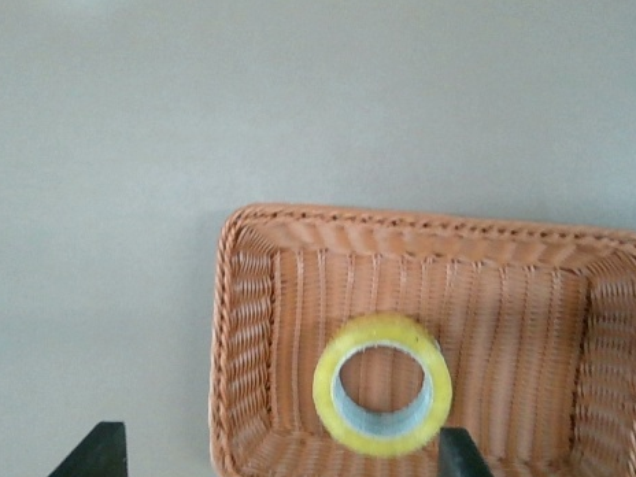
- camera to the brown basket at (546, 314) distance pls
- 45.5 centimetres
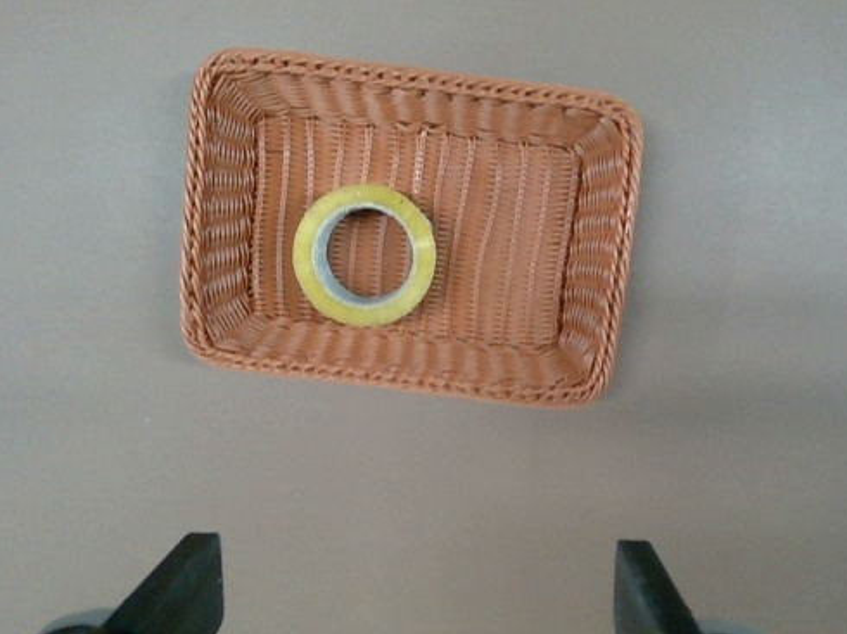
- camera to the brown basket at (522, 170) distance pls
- 56.5 centimetres
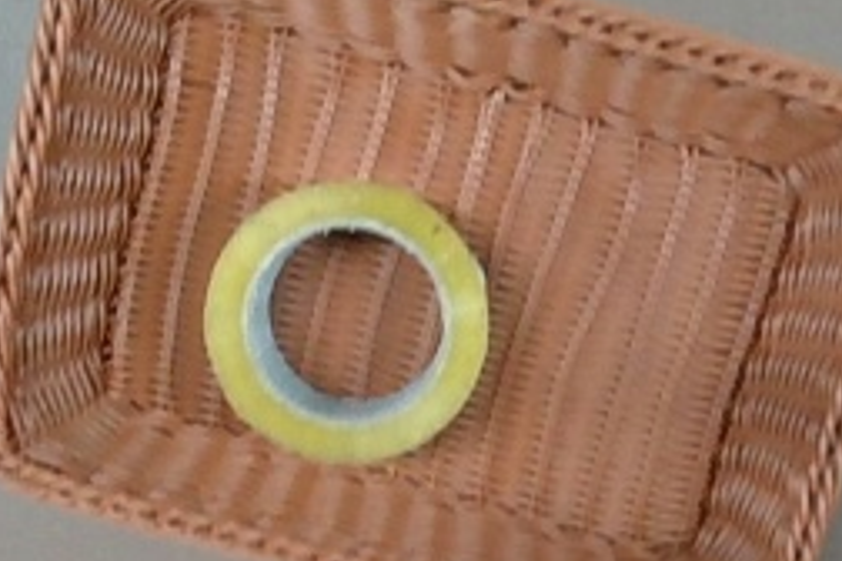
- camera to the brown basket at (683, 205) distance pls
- 55.3 centimetres
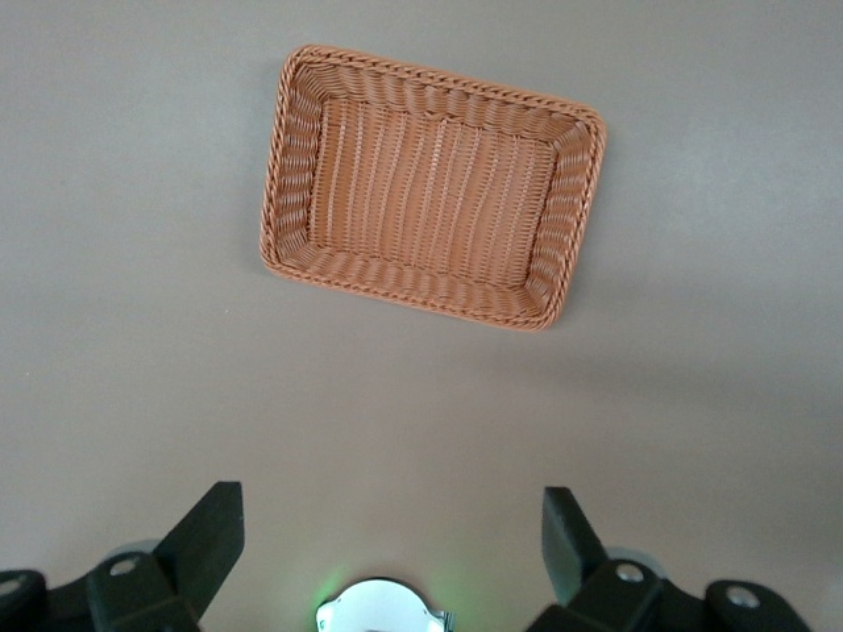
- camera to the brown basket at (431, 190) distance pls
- 60.0 centimetres
